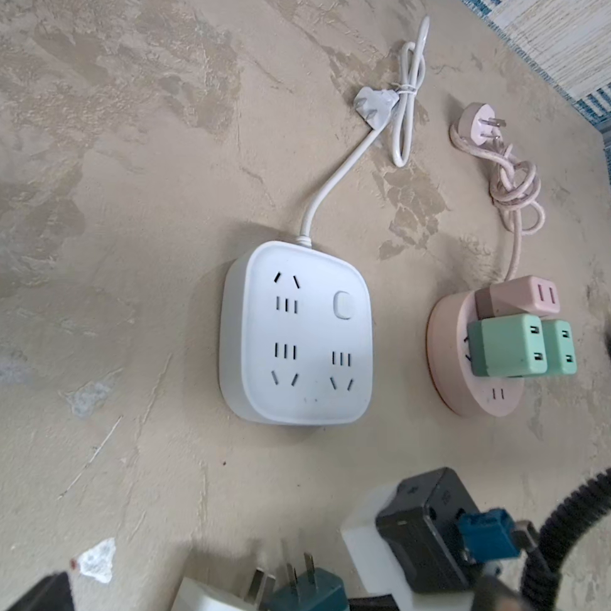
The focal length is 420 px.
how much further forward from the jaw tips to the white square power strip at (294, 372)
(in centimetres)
That'd be 13.5 centimetres.
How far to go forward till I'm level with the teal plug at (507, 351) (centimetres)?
I'd say 20.1 centimetres.
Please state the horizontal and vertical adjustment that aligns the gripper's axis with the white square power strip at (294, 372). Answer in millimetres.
It's 15 millimetres to the right and 48 millimetres down in the gripper's frame.
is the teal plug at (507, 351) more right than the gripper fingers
Yes
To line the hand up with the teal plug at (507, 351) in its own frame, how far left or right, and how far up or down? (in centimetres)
The in-plane displacement from the gripper axis to the teal plug at (507, 351) amounts to 17.7 centimetres to the right and 7.8 centimetres down.
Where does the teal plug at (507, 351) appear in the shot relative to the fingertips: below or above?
In the shot, the teal plug at (507, 351) is above the fingertips.
